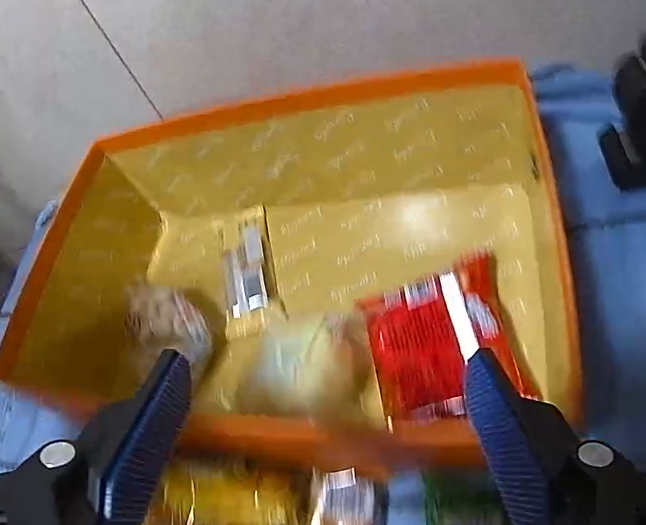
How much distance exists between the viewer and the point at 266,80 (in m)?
0.39

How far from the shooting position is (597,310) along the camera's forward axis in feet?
0.93

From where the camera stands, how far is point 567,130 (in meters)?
0.36

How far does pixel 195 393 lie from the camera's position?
345 mm

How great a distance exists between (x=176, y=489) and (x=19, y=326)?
0.517 ft

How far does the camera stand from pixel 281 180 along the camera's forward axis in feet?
1.28

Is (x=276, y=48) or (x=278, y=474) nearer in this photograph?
(x=278, y=474)

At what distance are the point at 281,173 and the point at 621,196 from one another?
0.26 m

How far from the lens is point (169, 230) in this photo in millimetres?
451

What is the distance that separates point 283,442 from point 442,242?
20.2cm

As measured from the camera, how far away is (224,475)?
0.810ft

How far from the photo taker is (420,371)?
27.9 centimetres

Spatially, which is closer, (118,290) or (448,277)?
(448,277)

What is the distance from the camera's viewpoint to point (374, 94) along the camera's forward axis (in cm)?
30.5

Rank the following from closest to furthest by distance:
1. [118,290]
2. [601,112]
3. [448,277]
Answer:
[448,277], [601,112], [118,290]

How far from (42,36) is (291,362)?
34.7 cm

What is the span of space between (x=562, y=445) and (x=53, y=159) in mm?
552

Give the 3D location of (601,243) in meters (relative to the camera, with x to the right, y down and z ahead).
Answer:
(0.192, -0.010, 0.304)

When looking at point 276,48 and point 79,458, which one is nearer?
point 79,458

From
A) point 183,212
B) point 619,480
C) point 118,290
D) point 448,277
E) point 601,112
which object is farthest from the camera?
point 183,212

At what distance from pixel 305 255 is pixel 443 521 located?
22.5 cm

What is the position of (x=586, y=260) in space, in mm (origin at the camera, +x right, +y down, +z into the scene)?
(179, 1, 303)

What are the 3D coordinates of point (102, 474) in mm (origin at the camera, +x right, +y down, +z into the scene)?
(-37, 36, 73)
